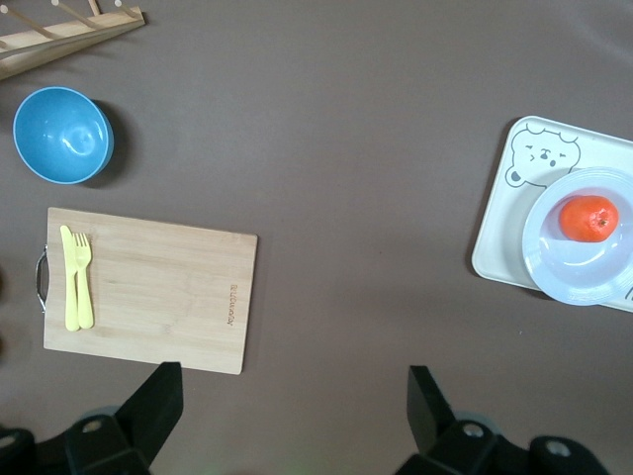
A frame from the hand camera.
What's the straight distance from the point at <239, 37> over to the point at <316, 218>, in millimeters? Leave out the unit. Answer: 297
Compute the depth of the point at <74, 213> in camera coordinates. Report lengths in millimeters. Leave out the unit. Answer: 599
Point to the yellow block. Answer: Yellow block not found
